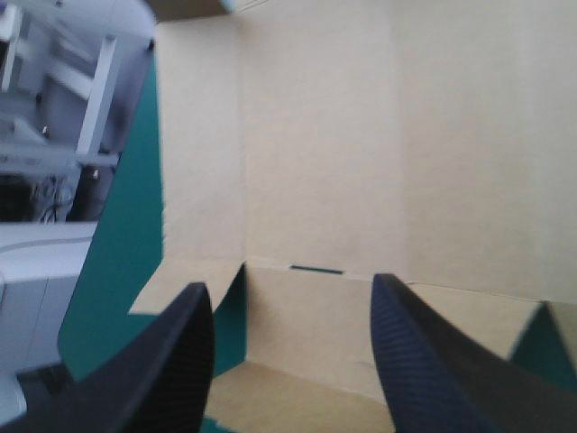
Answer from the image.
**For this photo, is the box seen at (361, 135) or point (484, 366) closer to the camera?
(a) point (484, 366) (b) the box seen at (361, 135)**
(a)

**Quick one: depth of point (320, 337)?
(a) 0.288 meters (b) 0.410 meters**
(b)

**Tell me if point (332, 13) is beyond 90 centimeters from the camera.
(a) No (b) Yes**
(a)

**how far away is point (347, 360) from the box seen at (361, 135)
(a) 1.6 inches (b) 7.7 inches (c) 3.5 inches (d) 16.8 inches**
(b)

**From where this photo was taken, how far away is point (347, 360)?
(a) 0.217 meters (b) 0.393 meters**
(b)

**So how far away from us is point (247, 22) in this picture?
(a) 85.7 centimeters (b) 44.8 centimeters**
(b)

